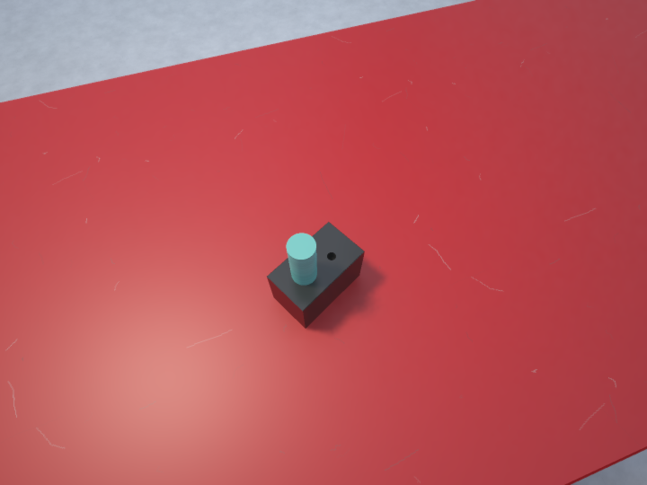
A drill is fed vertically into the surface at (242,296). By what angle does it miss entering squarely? 0°.
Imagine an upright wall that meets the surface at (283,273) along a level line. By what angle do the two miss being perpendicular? 0°.
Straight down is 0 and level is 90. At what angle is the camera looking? 28°.
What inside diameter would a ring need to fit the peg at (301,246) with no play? 2 cm.
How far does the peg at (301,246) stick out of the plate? 4 cm.
